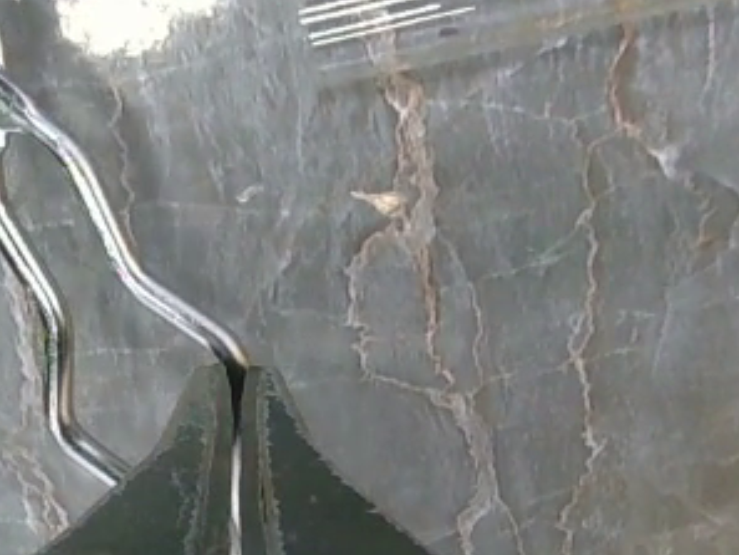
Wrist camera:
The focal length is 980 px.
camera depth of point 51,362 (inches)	6.8
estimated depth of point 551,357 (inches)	6.9
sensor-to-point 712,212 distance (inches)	6.6
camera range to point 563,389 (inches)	7.0
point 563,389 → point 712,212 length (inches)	1.5
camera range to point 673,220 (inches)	6.6
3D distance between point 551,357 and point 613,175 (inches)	1.3
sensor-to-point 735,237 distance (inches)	6.6
